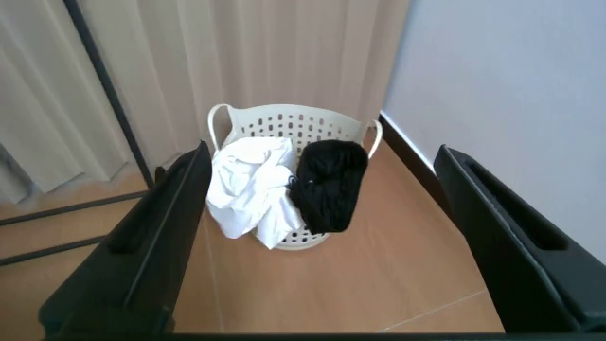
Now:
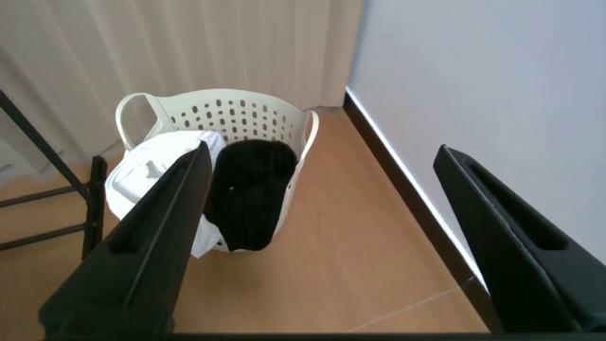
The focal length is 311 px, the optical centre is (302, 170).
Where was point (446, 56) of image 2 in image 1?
[483, 76]
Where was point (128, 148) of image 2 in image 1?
[216, 149]
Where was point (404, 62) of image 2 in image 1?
[442, 84]
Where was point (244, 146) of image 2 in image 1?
[322, 144]
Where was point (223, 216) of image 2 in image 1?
[307, 203]
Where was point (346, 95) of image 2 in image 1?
[380, 118]
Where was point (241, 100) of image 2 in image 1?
[300, 115]
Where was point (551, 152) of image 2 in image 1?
[588, 150]
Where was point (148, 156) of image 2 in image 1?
[235, 155]
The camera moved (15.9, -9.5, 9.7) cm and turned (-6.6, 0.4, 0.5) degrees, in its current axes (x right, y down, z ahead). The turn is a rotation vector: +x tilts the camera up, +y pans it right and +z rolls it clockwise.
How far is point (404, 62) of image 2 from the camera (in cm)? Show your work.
Match in image 1: (442, 84)
Lens distortion: small
Corrected for the turn = (442, 84) rotated by (6.6, -0.4, -0.5) degrees = (444, 43)
Disparity in x = 444 − 404 = 40 px
Pixels from centre = 444 − 302 = 142 px
Depth = (focal length × move right − pixels from centre × move ahead) ÷ disparity = (311 × 15.9 − 142 × 9.7) ÷ 40 = (4944.9 − 1377.4) ÷ 40 = 3567.5 ÷ 40 = 89.2 cm
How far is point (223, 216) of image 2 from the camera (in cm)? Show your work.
Match in image 1: (307, 203)
Lens distortion: small
Corrected for the turn = (307, 203) rotated by (6.6, -0.4, -0.5) degrees = (305, 167)
Disparity in x = 305 − 223 = 82 px
Pixels from centre = 305 − 302 = 3 px
Depth = (focal length × move right − pixels from centre × move ahead) ÷ disparity = (311 × 15.9 − 3 × 9.7) ÷ 82 = (4944.9 − 29.1) ÷ 82 = 4915.8 ÷ 82 = 59.9 cm
